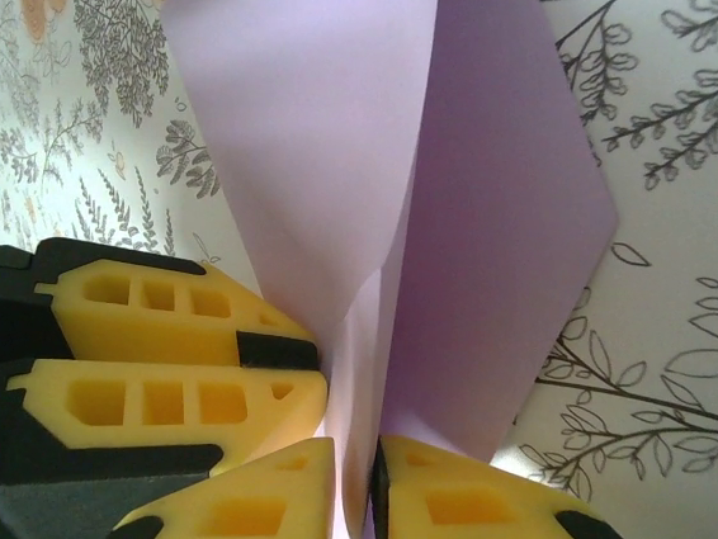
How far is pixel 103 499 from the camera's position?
0.080 m

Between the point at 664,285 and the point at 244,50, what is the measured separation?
0.366 ft

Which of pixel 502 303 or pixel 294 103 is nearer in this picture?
pixel 502 303

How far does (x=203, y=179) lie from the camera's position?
0.158 m

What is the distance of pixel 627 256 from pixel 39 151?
318mm

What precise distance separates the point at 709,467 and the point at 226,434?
0.080 meters

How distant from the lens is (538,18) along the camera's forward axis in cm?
7.6

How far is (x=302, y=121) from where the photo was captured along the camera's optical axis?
0.119 m

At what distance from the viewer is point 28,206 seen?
0.333 metres

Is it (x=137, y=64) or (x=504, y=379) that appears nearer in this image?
(x=504, y=379)

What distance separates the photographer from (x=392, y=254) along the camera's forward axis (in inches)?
3.94

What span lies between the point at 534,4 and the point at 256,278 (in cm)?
10.1

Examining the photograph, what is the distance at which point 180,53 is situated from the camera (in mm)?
153

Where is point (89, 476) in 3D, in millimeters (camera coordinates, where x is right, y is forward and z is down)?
(-43, 78, 33)

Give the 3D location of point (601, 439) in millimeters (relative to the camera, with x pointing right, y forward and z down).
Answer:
(41, 83, 29)

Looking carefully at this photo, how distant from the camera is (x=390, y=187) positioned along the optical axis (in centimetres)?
10.2

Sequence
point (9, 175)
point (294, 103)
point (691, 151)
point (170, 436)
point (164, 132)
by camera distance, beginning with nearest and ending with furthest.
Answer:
point (691, 151) < point (170, 436) < point (294, 103) < point (164, 132) < point (9, 175)

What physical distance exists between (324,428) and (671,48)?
102 mm

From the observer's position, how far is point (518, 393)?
3.64 inches

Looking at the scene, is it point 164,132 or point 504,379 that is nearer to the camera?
point 504,379

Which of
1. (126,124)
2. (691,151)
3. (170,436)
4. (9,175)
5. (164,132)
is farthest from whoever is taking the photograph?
(9,175)

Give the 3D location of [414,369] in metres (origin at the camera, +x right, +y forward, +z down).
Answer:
(0.011, 0.103, 0.021)

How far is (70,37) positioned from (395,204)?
19.9cm
